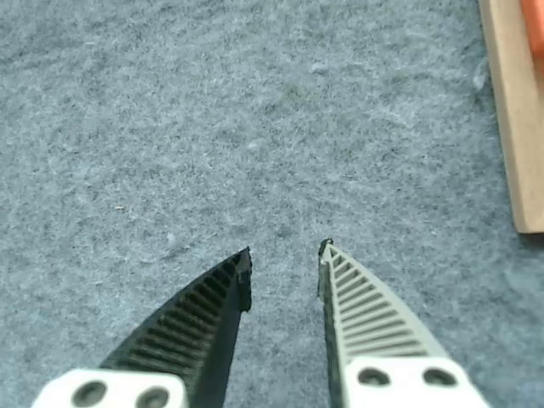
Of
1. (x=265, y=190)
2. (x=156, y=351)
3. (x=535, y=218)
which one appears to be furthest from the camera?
(x=265, y=190)

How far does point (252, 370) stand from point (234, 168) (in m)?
0.077

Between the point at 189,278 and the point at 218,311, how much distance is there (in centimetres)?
5.7

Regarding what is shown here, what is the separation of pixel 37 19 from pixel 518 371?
0.239 m

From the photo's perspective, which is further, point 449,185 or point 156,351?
point 449,185

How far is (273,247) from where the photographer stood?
0.146 metres

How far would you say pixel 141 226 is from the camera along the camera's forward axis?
0.158m

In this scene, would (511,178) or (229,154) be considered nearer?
(511,178)

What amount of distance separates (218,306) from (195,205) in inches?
2.41

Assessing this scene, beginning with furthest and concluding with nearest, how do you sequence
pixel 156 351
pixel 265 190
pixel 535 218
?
pixel 265 190
pixel 535 218
pixel 156 351

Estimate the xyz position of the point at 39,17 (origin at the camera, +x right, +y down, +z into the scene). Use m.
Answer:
(-0.105, -0.086, 0.174)

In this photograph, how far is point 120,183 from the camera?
16.2 cm

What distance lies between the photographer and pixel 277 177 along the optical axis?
147 mm

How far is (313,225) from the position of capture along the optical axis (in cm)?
14.3

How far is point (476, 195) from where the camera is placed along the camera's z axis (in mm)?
132

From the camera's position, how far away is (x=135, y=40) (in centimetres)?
16.4

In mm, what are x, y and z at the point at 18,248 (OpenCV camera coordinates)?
(-112, 19, 171)

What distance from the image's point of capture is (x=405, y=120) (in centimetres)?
13.9

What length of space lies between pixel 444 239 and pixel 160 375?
0.338ft

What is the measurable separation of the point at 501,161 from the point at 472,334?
59mm

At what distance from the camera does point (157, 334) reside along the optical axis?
0.292ft

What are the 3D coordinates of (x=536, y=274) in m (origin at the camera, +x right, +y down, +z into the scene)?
(0.088, 0.023, 0.127)

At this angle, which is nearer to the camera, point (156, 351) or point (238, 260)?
point (156, 351)
